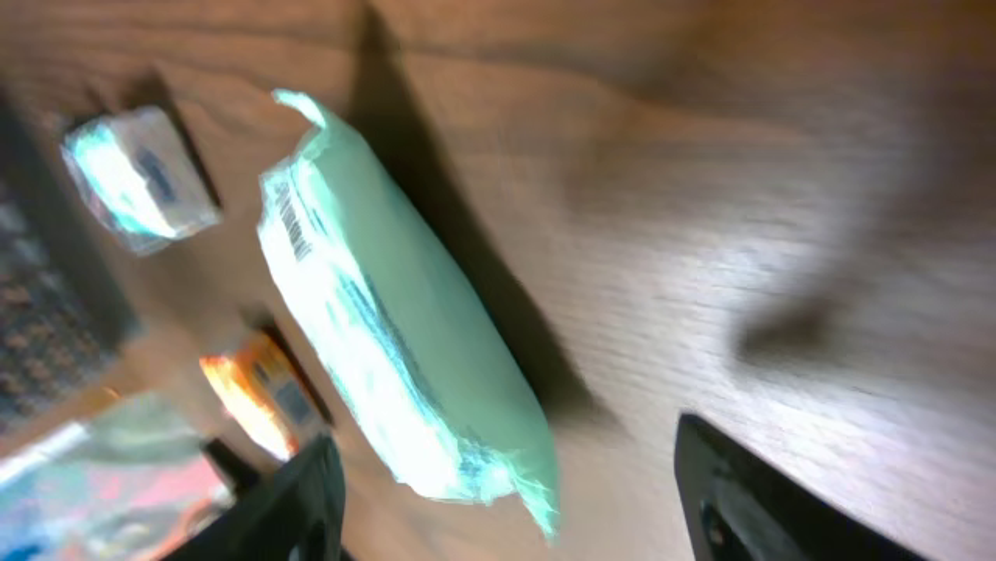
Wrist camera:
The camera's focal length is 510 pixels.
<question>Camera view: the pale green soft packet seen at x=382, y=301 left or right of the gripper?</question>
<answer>left</answer>
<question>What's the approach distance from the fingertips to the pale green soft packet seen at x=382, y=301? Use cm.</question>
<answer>3.2</answer>
